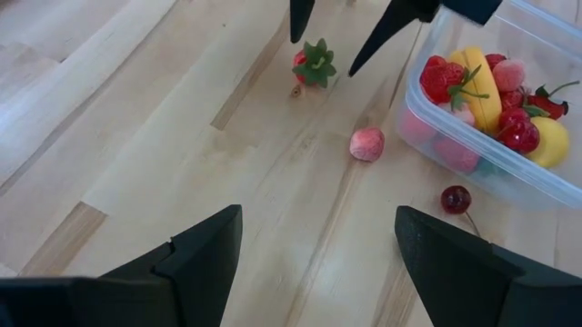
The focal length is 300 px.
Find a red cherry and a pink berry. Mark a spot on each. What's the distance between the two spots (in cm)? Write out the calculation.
Red cherry: pixel (455, 197), depth ~ 23.1 cm
Pink berry: pixel (367, 143), depth ~ 23.4 cm
Offset across the image ~ 8.0 cm
Depth offset = 23.4 - 23.1 = 0.3 cm
Total distance = sqrt(offset across the image**2 + depth offset**2) = sqrt(8.0**2 + 0.3**2) = 8.0 cm
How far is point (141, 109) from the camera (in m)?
0.237
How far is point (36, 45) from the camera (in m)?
0.242
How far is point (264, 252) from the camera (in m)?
0.212
